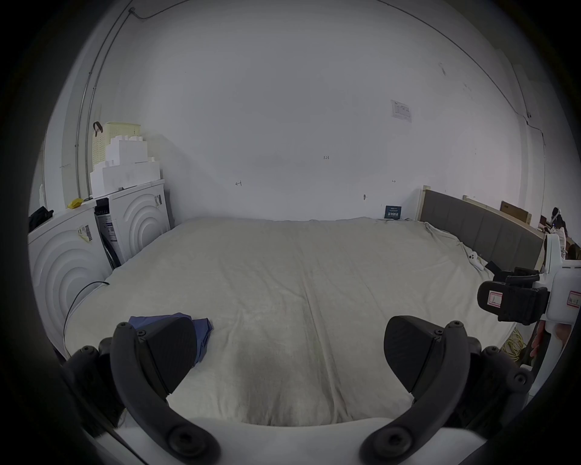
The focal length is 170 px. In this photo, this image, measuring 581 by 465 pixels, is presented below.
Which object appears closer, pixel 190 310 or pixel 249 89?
pixel 190 310

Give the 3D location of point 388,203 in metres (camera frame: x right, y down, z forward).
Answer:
(0.844, -0.257, 1.319)

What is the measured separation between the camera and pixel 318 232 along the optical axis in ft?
3.308

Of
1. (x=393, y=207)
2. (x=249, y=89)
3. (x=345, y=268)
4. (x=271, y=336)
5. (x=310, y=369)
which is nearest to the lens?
(x=310, y=369)

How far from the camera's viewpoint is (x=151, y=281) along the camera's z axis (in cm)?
49.6

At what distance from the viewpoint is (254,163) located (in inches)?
45.87

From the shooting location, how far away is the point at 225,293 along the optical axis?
50.3 cm

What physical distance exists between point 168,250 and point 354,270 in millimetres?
876

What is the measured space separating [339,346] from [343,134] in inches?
50.94

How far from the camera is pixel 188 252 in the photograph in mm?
722

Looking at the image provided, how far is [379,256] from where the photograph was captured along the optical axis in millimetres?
741

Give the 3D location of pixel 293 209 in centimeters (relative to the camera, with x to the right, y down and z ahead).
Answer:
(2.1, -18.3, 130.1)

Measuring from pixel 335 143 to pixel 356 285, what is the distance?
1.028 metres

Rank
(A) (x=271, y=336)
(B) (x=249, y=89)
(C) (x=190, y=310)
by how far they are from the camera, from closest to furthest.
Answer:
(A) (x=271, y=336)
(C) (x=190, y=310)
(B) (x=249, y=89)

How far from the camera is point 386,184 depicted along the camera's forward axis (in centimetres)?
126.0

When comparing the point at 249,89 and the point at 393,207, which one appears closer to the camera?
the point at 249,89

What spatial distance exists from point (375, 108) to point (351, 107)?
0.218 metres

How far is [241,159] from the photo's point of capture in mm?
1148

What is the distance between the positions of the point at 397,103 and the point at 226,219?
5.615 ft

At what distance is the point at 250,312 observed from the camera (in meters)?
0.441

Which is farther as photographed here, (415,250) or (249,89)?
(249,89)

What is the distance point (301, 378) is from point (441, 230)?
135.0cm

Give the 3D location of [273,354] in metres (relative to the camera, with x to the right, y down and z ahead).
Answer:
(-0.040, 0.276, 0.329)
